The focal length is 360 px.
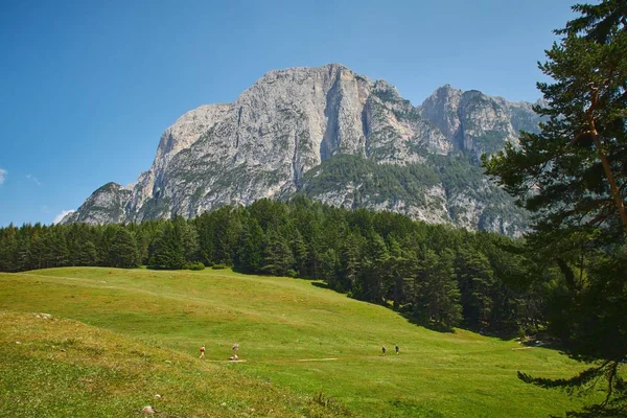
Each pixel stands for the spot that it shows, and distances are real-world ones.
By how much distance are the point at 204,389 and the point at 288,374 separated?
35.7 feet

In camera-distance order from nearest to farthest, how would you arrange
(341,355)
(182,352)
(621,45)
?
(621,45) → (182,352) → (341,355)

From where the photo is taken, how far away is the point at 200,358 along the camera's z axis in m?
28.3

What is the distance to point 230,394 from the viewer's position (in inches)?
730

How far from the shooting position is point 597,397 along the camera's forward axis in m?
30.2

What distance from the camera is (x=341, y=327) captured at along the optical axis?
6059 cm

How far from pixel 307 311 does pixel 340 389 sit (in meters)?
45.2

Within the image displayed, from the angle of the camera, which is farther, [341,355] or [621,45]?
[341,355]

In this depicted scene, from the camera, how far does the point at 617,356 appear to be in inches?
590

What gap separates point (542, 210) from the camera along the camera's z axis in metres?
18.5

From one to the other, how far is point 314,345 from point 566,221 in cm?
3591

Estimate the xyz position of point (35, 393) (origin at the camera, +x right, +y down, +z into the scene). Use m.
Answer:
(-10.79, 7.15, 14.09)

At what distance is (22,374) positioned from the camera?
15.9 m

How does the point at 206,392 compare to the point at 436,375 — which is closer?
the point at 206,392

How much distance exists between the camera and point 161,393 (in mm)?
16500

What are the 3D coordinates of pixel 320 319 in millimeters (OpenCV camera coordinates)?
(1224, 19871, 65562)

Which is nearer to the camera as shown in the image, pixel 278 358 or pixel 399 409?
pixel 399 409

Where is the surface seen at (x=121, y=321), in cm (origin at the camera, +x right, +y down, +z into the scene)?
(-2545, 1491, 4828)

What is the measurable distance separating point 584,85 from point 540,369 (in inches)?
1569

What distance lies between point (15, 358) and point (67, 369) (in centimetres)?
264

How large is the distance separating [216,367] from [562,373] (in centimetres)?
3733

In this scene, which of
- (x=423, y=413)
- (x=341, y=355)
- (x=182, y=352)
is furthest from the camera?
(x=341, y=355)

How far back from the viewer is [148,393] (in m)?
16.2
